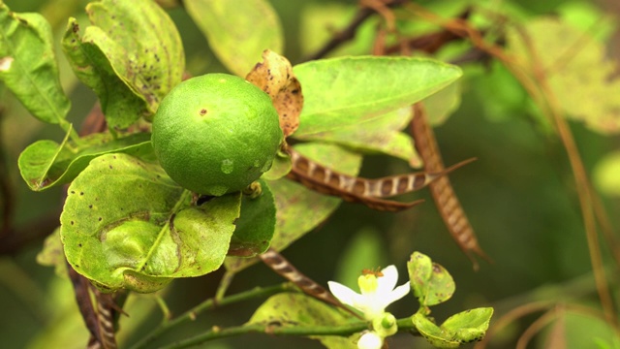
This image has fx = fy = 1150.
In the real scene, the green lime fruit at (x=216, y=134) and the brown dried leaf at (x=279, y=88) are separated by 39 millimeters, point to point.
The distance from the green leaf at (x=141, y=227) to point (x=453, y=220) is 151 millimeters.
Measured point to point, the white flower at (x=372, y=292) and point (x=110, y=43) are 122 millimeters apart.
